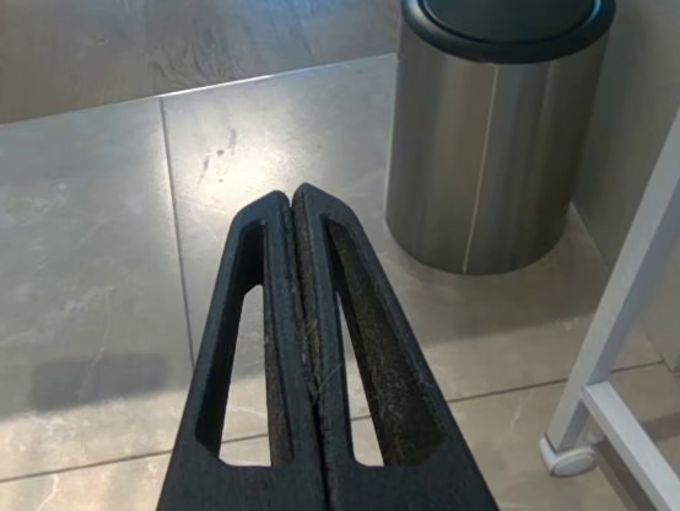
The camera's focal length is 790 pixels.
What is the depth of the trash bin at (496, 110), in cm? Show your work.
Real size ≈ 19.7 cm
Edges: (397, 87), (585, 131)
Apparent size = √((585 − 397)² + (131 − 87)²) = 193 px
Distance from the camera = focal length × real size ÷ apparent size = 790 × 19.7 ÷ 193 = 80.6 cm
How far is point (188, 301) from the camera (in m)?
0.957
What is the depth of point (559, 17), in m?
0.751
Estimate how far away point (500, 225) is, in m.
0.882
